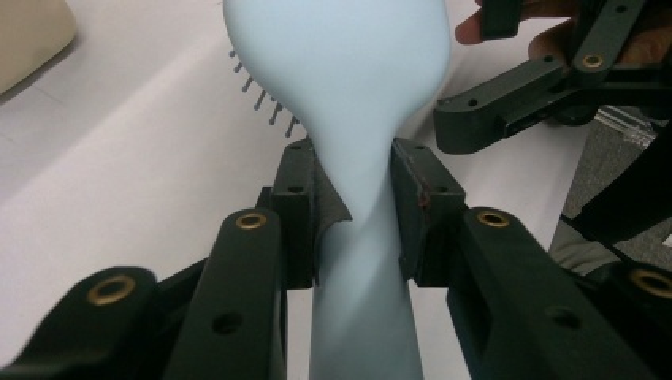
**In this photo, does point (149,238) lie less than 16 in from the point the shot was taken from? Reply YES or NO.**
YES

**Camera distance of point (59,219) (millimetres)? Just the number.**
170

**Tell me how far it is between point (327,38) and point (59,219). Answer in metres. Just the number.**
0.168

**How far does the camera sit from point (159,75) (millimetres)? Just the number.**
209

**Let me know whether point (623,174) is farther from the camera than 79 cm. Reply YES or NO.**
NO

